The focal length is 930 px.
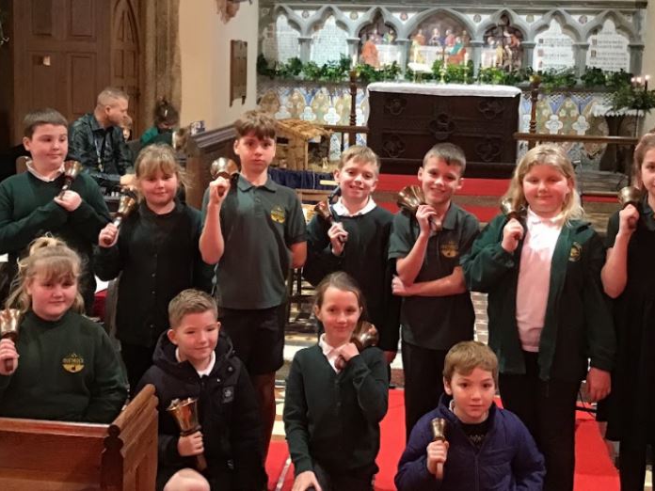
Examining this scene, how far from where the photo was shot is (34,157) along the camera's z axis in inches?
143

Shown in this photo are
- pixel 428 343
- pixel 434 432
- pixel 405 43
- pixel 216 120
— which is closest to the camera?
pixel 434 432

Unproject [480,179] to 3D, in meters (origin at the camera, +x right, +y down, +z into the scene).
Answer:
(1.86, -0.81, 11.32)

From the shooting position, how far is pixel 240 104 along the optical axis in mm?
12683

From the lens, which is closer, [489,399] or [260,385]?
[489,399]

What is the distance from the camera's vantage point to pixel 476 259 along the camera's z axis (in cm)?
319

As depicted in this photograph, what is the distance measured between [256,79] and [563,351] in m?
11.1

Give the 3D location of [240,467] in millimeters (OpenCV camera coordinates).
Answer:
(-295, 752, 3179)

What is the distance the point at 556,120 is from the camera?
43.0 feet

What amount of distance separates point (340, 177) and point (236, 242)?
1.55ft

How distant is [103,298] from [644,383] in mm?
2813

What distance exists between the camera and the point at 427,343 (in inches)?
134

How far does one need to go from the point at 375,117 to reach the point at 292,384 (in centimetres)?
885

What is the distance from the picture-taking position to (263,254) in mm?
3513

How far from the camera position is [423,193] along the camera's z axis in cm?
341

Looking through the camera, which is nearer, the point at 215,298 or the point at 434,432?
the point at 434,432

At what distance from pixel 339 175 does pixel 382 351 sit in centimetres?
74

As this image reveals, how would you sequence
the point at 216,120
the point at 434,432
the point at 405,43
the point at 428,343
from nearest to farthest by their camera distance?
the point at 434,432 → the point at 428,343 → the point at 216,120 → the point at 405,43

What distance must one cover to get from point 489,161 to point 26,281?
9221mm

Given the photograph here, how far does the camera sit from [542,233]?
317 centimetres

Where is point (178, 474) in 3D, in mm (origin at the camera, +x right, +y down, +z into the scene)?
(-488, 750, 3070)

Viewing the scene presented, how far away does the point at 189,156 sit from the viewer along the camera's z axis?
5.19 m

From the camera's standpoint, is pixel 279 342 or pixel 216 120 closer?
pixel 279 342
